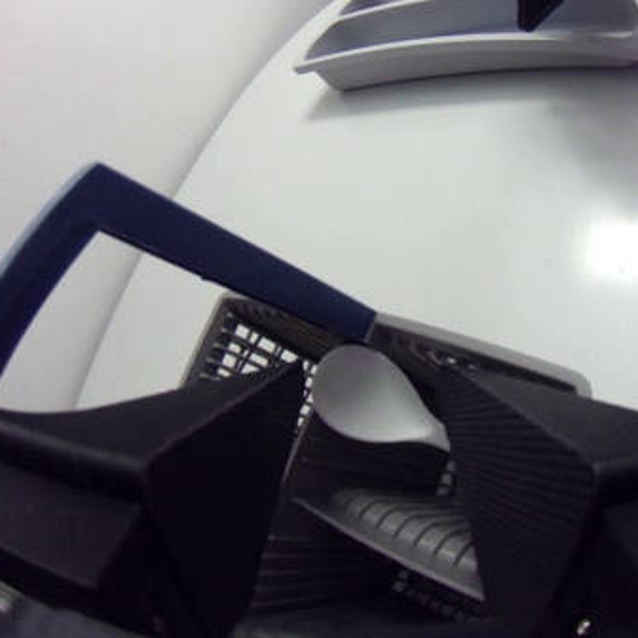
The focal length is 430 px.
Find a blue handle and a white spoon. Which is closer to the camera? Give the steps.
Blue handle: at (105, 204), depth ≈ 6.5 cm
White spoon: at (371, 407), depth ≈ 12.6 cm
Compare the depths: 6.5 < 12.6
Closer: blue handle
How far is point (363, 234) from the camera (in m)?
0.326
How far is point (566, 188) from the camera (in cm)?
24.6
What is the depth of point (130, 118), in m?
0.539
